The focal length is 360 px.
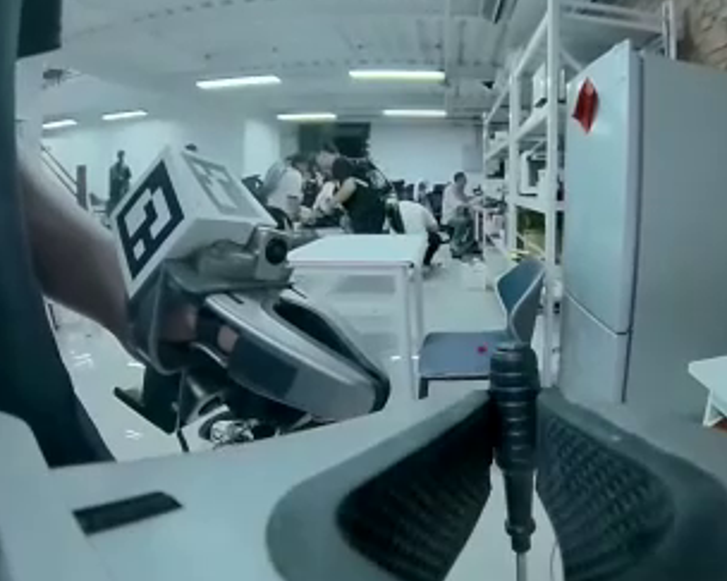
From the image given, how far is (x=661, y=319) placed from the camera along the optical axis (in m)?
0.809

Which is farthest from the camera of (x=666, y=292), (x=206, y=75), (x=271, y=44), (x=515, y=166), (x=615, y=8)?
(x=206, y=75)

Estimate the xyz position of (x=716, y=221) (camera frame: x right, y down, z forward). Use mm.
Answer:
(993, -159, 685)

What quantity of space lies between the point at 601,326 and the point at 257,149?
4740mm

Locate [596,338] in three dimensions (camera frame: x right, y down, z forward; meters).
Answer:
(0.711, 0.185, 0.987)

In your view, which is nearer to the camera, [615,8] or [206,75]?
[615,8]

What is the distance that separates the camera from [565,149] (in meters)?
1.118

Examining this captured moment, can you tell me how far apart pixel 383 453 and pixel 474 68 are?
4.567m

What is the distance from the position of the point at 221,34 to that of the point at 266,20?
0.977 m

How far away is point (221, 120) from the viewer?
471.4 centimetres

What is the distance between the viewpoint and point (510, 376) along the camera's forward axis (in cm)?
10.8

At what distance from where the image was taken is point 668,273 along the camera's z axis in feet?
2.511

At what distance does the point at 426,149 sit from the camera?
3965mm

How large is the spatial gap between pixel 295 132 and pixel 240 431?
12.894ft

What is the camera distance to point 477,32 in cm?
299.7

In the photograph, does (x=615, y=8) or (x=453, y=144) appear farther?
(x=453, y=144)

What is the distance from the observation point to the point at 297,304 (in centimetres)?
25.8

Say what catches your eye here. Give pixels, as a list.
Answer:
- screwdriver [517,493]
